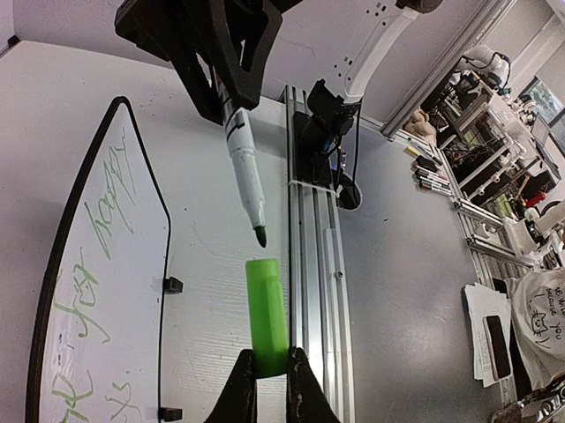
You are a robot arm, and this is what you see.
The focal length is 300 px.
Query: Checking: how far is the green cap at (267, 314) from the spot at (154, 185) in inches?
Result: 10.5 inches
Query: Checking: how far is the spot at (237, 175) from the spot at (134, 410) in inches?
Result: 9.1 inches
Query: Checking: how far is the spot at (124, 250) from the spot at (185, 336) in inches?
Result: 6.2 inches
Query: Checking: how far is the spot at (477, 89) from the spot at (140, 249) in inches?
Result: 143.0 inches
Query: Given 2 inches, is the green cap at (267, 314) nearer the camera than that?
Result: No
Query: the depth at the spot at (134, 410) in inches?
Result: 7.7 inches
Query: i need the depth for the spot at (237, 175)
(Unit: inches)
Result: 4.2 inches
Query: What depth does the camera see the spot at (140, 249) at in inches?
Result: 10.5 inches
